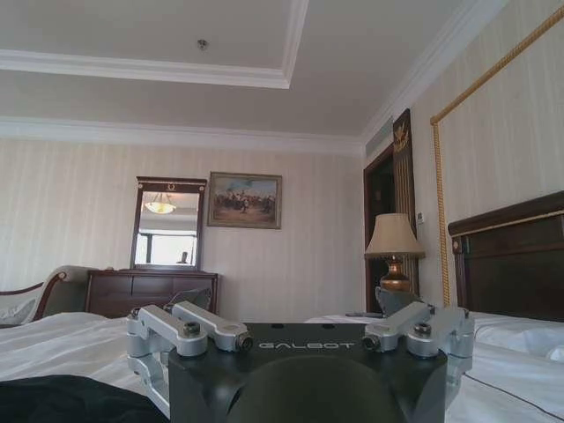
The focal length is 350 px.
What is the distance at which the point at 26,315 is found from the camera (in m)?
2.77

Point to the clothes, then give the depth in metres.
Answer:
(71, 401), 0.463 metres

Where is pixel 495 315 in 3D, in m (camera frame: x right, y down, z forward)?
(0.991, 0.466, 1.561)

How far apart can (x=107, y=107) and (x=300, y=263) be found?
254.9cm

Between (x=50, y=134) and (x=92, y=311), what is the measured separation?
2.07 metres

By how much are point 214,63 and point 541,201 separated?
8.235 feet

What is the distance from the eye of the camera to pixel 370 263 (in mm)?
3656

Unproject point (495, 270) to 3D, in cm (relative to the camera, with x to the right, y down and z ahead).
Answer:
(109.9, 28.4, 173.1)

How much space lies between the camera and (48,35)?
261.1 centimetres

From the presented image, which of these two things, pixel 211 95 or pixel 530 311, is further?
pixel 211 95

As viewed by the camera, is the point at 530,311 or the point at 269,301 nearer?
the point at 530,311

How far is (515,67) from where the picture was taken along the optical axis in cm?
170.7

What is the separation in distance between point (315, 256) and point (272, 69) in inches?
76.08

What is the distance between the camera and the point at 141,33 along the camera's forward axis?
100.75 inches

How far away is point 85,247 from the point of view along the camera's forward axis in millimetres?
3543

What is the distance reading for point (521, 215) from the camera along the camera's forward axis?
1.56 meters

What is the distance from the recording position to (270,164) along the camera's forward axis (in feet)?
12.82

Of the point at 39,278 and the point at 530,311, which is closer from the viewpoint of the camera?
the point at 530,311
